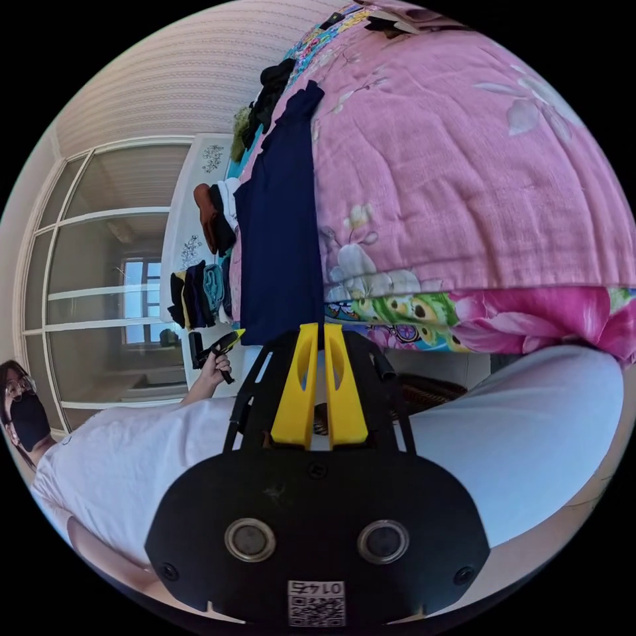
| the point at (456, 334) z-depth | 14.5 centimeters |
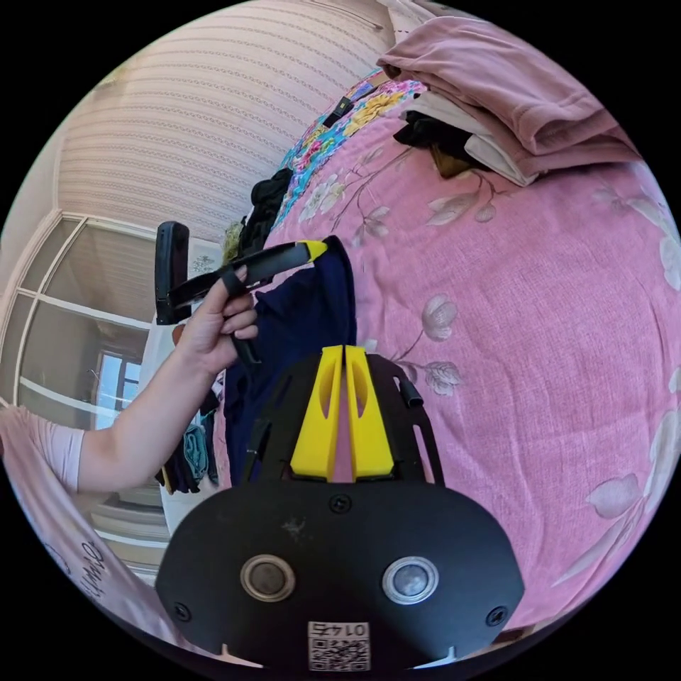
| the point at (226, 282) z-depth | 15.8 centimeters |
